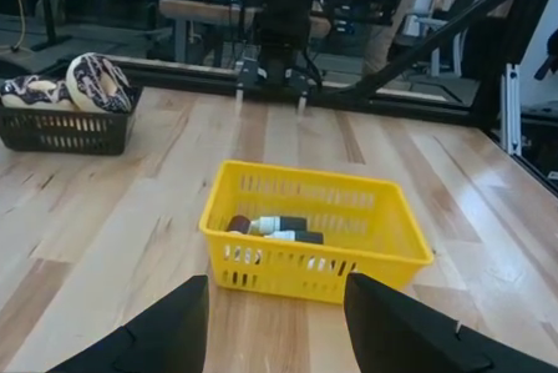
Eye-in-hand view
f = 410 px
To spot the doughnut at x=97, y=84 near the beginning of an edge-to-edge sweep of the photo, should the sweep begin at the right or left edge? Left
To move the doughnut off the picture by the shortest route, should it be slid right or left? Left
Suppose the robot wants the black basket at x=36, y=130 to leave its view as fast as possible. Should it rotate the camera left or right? Right
